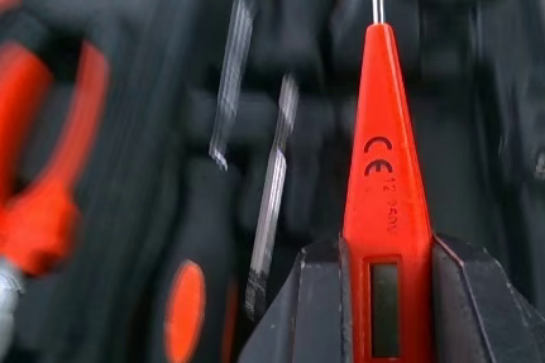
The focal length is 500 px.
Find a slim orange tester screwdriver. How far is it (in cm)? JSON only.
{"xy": [385, 237], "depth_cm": 8.8}
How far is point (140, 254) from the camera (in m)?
0.156
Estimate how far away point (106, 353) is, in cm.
14.2
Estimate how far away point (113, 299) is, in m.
0.147
